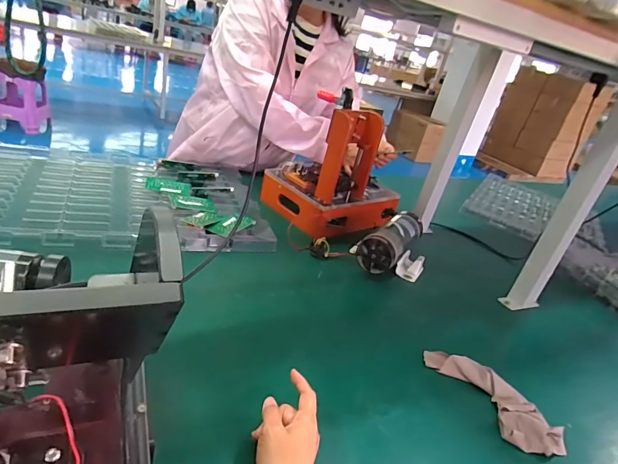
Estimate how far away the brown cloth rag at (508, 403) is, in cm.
63.6
